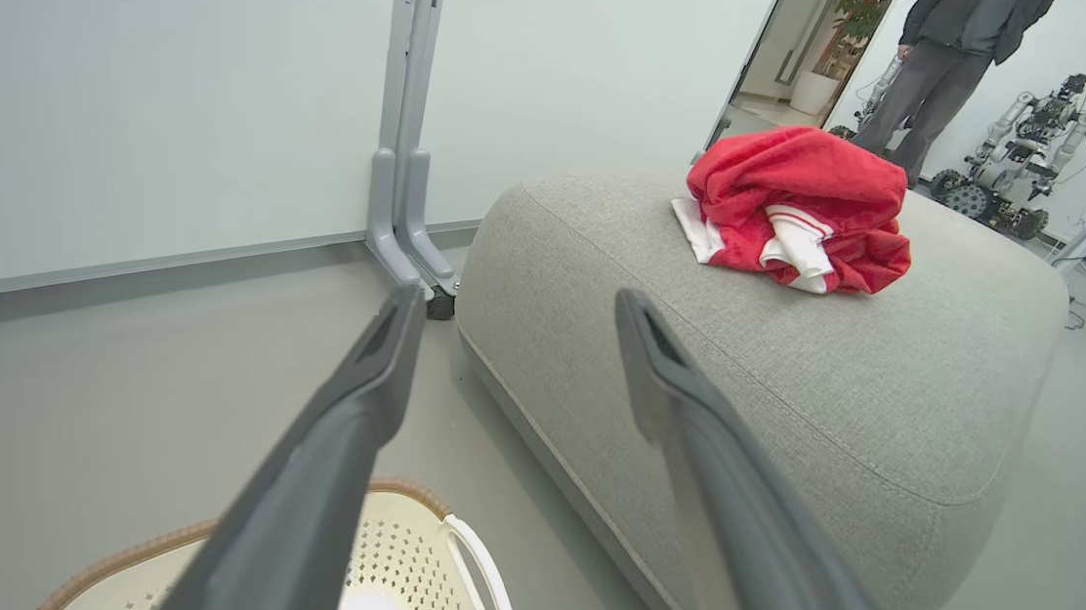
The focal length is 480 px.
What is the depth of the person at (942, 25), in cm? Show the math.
True span ≈ 43.9 cm
Opposite edges: (914, 4), (993, 65)
Apparent span = sqrt((993 - 914)^2 + (65 - 4)^2) = 100 px
Distance = focal length * true span / apparent span = 480 * 43.9 / 100 = 210.7 cm
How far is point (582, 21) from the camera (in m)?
0.89
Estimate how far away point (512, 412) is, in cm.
59.1
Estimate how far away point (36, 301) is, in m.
0.65
